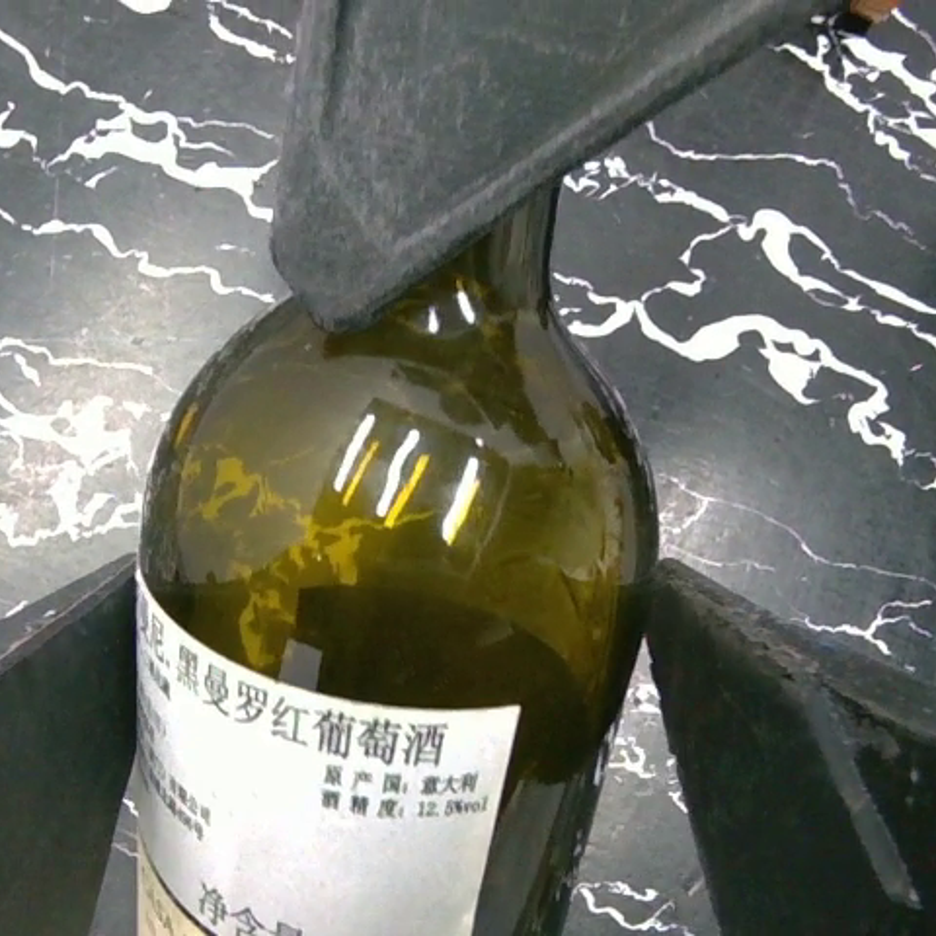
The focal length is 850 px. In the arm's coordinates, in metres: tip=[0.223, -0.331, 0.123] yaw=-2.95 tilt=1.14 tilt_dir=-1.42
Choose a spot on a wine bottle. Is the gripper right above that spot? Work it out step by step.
Wine bottle: at (396, 560)
Where the gripper would land: (400, 576)
Error right in the picture ~ -0.004 m
Error up in the picture ~ -0.006 m
Picture right, in the arm's axes = (cos(yaw), sin(yaw)) = (cos(-2.95), sin(-2.95)) = (-0.982, -0.190)
Picture up, in the arm's axes = (-sin(yaw), cos(yaw)) = (0.190, -0.982)
Move = error right * picture right + error up * picture up = -0.004 * (-0.982, -0.190) + (-0.006) * (0.190, -0.982) = (0.003, 0.007) m
Target = tip + move = (0.223, -0.331) + (0.003, 0.007) = (0.226, -0.324) m
Length of the move = sqrt(0.003**2 + 0.007**2) = 0.008 m
Lined up (within 0.02 m)? 0.008 < 0.02, so yes
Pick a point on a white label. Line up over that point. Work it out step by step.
White label: at (316, 810)
Where the gripper would land: (400, 576)
Error right in the picture ~ -0.013 m
Error up in the picture ~ -0.034 m
Picture right, in the arm's axes = (cos(yaw), sin(yaw)) = (cos(-2.95), sin(-2.95)) = (-0.982, -0.190)
Picture up, in the arm's axes = (-sin(yaw), cos(yaw)) = (0.190, -0.982)
Move = error right * picture right + error up * picture up = -0.013 * (-0.982, -0.190) + (-0.034) * (0.190, -0.982) = (0.006, 0.036) m
Target = tip + move = (0.223, -0.331) + (0.006, 0.036) = (0.229, -0.295) m
Length of the move = sqrt(0.006**2 + 0.036**2) = 0.036 m
Lined up before moving (within 0.02 m)? 0.036 >= 0.02, so no
